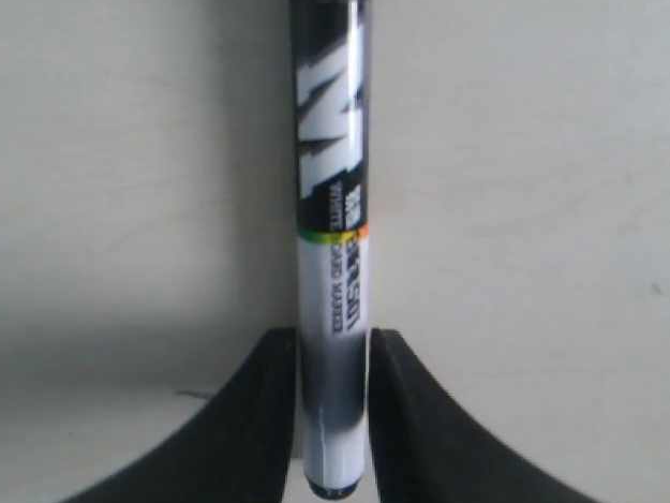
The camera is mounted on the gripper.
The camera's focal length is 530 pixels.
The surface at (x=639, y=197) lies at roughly 120 mm from the camera.
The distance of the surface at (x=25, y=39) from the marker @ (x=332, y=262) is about 70 mm.
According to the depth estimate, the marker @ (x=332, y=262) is 98 mm from the camera.
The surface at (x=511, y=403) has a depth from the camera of 140 mm.
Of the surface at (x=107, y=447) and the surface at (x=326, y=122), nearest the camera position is the surface at (x=326, y=122).
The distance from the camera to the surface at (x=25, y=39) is 97 mm.
